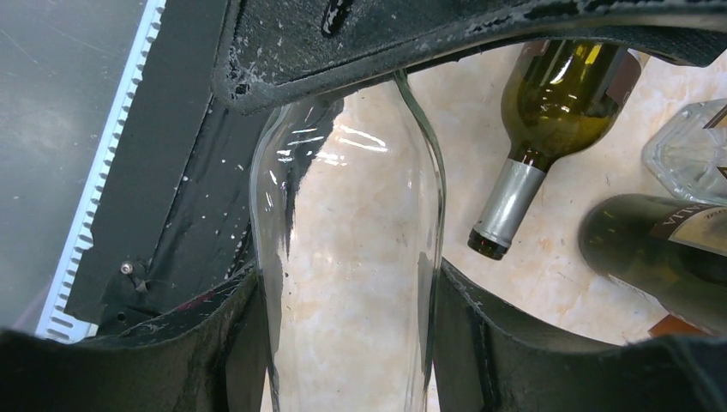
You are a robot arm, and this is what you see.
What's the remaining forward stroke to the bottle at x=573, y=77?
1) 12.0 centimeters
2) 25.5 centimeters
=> 1
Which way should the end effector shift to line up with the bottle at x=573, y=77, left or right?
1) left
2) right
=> 2
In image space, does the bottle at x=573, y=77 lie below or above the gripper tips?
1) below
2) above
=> 2
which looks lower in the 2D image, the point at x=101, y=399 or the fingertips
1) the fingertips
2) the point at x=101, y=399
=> 2
